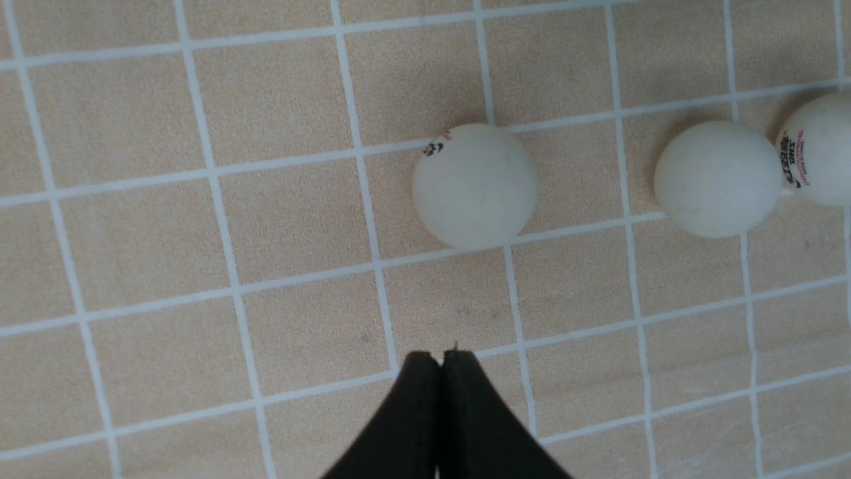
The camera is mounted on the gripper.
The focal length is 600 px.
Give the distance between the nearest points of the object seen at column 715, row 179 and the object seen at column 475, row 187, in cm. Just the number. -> 5.0
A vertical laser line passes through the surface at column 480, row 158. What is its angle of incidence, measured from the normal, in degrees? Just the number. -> 30
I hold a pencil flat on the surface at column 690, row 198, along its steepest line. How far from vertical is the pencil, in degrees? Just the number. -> 35
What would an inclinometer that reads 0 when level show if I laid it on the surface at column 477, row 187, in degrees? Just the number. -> 15
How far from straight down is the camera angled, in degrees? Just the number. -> 13
